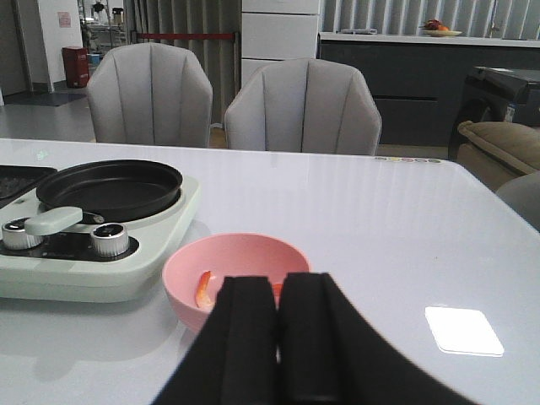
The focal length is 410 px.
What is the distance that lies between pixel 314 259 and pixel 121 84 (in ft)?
4.772

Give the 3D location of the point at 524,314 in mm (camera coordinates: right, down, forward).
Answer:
(260, 123, 425)

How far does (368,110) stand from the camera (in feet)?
3.979

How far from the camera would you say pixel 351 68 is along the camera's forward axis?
4.291 feet

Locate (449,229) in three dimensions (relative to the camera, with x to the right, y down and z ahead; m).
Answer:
(0.257, 0.052, 0.591)

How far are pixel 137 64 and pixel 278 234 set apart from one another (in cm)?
141.4

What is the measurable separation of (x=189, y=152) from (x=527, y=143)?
107.9 cm

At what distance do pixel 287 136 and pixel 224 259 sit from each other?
3.188 feet

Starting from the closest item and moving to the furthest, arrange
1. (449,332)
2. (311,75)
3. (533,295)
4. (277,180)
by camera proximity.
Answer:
(449,332)
(533,295)
(277,180)
(311,75)

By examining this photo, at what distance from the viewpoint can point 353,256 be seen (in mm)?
516

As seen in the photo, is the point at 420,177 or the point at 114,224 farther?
the point at 420,177

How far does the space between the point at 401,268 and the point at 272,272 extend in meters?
0.171

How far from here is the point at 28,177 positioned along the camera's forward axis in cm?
57.9

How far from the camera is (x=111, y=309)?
0.407 m

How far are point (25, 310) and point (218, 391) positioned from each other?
1.328 feet

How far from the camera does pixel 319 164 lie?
2.765 ft

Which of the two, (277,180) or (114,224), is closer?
(114,224)

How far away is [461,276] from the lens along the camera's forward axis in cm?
48.5

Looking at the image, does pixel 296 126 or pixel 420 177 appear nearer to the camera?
pixel 420 177

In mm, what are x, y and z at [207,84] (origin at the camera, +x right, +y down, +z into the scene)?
(-244, -435, 1677)

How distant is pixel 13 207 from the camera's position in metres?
0.476

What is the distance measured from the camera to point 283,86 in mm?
1333

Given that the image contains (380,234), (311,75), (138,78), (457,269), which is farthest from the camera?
(138,78)
